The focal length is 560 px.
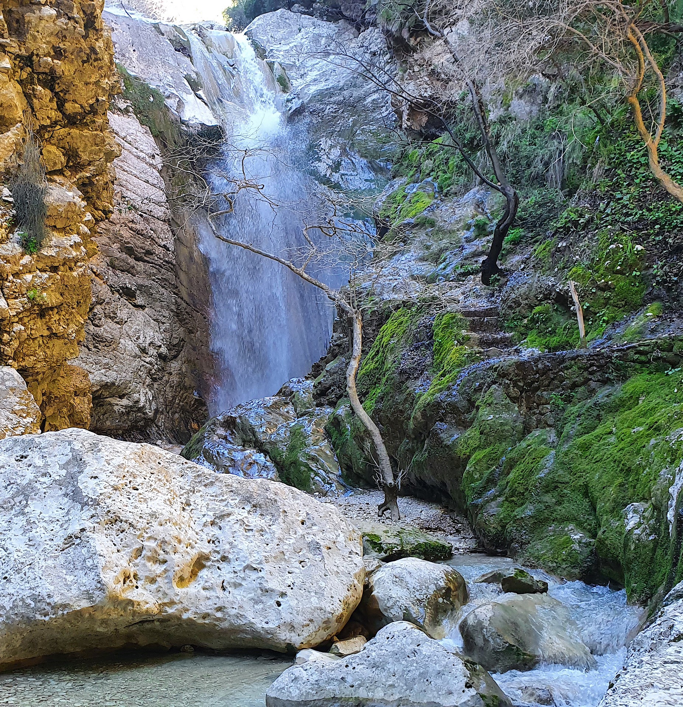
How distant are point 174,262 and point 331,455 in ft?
27.2

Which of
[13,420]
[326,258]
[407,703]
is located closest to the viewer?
[407,703]

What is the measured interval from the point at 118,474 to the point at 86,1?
326 inches

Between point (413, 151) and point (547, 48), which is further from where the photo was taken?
point (413, 151)

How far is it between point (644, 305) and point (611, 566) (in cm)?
394

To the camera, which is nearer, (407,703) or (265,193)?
(407,703)

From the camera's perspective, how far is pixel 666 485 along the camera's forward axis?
4000mm

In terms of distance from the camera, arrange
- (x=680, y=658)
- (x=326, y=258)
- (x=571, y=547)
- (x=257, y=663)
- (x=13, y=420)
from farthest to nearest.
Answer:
1. (x=326, y=258)
2. (x=13, y=420)
3. (x=571, y=547)
4. (x=257, y=663)
5. (x=680, y=658)

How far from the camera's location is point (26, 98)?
835 centimetres

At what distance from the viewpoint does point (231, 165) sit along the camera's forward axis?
19.4 meters

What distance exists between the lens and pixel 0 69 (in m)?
7.57

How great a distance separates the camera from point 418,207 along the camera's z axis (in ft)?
48.7

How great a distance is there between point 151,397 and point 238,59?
16.5m

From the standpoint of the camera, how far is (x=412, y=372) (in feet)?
31.5

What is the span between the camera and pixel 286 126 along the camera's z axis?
2173 cm

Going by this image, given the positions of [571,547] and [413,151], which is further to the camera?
[413,151]

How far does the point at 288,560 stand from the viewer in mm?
4227

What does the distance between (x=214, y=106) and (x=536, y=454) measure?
19142mm

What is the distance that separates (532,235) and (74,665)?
10278mm

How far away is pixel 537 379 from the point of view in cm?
663

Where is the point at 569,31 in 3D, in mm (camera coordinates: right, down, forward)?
(3605, -5102, 8922)

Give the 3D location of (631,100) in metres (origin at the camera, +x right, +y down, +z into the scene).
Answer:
(3.21, -2.80, 6.23)

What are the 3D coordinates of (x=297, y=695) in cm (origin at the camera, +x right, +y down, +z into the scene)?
(-24, 185, 305)
